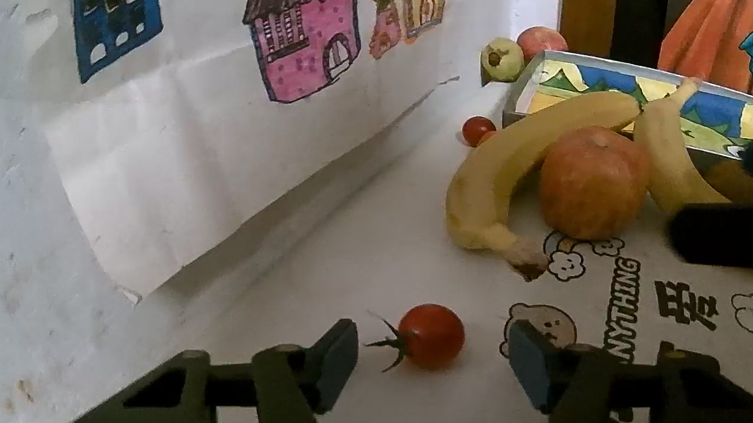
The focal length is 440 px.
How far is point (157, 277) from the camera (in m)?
0.130
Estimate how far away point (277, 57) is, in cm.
17.8
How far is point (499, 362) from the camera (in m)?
0.170
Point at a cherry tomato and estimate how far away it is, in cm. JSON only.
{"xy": [430, 333], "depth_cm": 15.8}
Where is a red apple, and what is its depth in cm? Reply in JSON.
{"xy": [538, 39], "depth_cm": 50.7}
